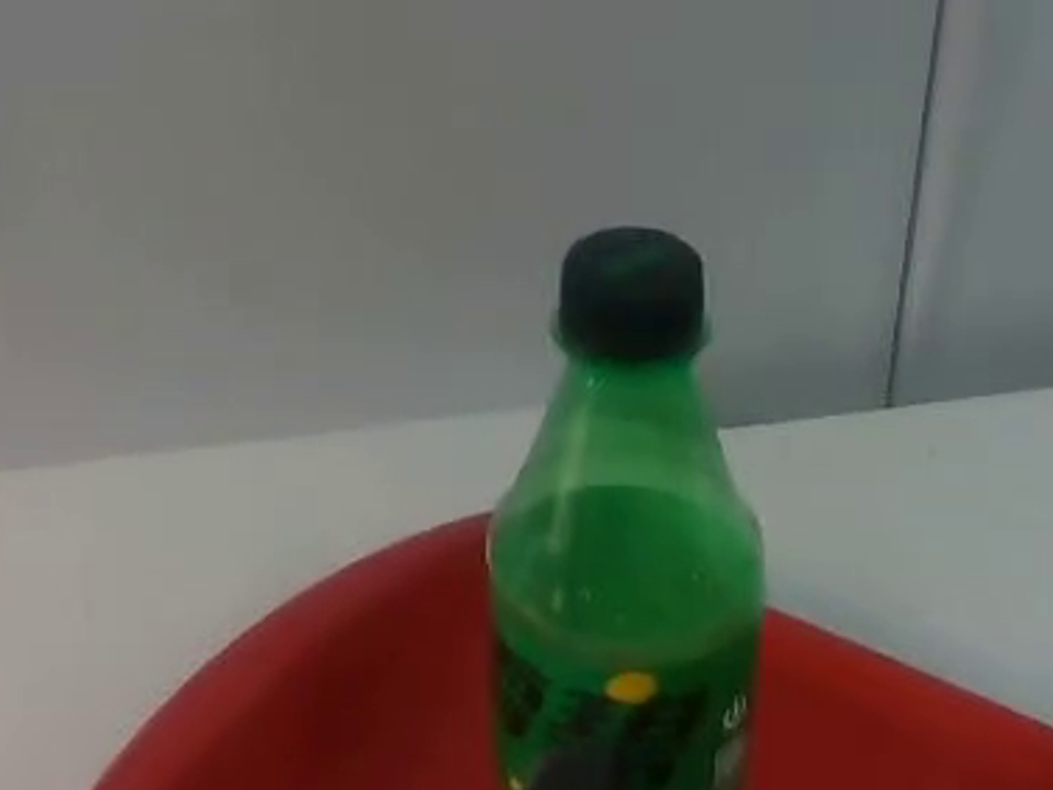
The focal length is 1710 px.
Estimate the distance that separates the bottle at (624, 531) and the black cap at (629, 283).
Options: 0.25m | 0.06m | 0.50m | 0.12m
0.06m
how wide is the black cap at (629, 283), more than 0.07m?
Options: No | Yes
No
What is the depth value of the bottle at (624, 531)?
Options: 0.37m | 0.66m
0.37m
